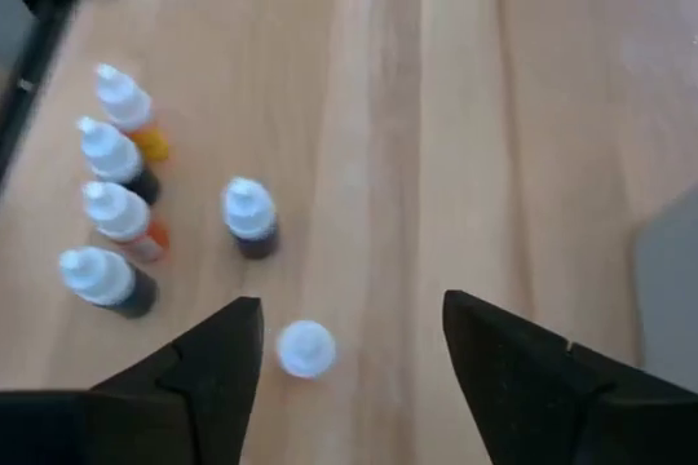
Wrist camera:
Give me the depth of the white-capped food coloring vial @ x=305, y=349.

4.8 in

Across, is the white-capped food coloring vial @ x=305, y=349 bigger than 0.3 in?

yes

